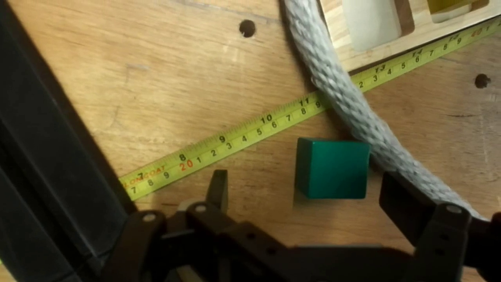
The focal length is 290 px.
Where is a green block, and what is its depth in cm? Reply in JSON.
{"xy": [331, 161], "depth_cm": 15.4}
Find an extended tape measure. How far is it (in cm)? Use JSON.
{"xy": [180, 163], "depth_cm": 16.5}
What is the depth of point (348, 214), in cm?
18.5
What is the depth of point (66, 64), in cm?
15.1
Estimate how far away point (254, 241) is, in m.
0.089
